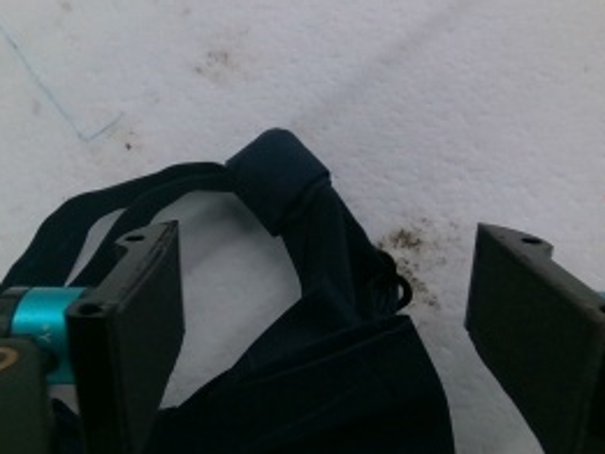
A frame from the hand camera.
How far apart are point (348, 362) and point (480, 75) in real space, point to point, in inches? Around 3.4 inches
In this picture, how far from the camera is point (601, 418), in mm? Around 68 millimeters
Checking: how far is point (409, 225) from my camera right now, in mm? Around 124 millimeters
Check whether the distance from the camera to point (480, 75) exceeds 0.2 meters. Nope
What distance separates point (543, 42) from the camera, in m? Around 0.133 meters
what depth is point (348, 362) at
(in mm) Around 84 millimeters
